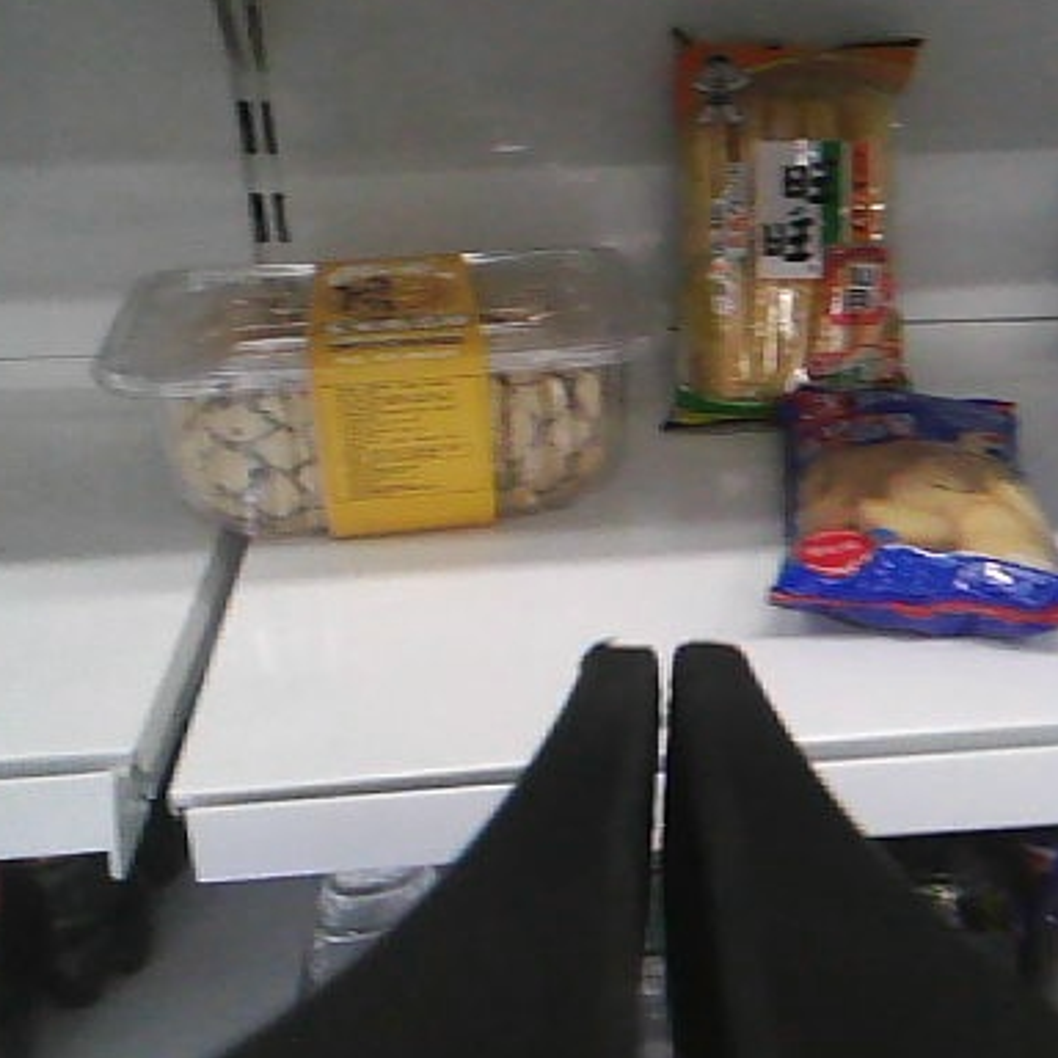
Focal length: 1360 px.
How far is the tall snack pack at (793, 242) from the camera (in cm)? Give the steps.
Actual size ~ 17.8 cm
Edges: (791, 386), (796, 47)
Apparent size = sqrt((796 - 791)**2 + (386 - 47)**2) = 339 px
Depth = focal length * actual size / apparent size = 1360 * 17.8 / 339 = 71.4 cm
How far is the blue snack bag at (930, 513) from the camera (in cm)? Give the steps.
Actual size ~ 10.4 cm
Edges: (793, 504), (1045, 522)
Apparent size = sqrt((1045 - 793)**2 + (522 - 504)**2) = 253 px
Depth = focal length * actual size / apparent size = 1360 * 10.4 / 253 = 55.9 cm
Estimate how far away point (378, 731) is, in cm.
48.0
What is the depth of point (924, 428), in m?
0.63
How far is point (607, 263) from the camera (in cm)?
71.7
